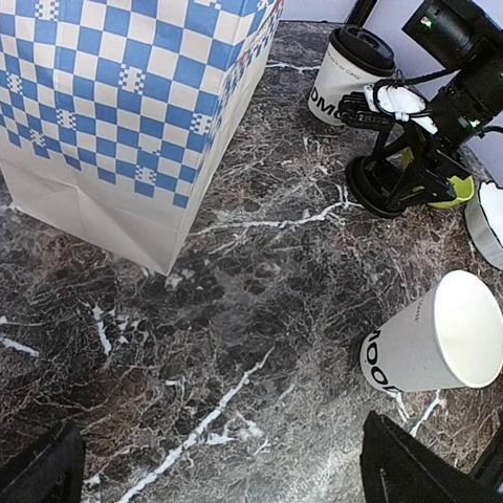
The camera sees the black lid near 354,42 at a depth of 0.333 m.
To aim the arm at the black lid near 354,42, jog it 0.152 m right and 0.166 m up.
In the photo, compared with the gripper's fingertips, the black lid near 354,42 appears higher.
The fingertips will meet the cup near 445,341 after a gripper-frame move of 0.148 m right, 0.046 m down and 0.095 m forward.
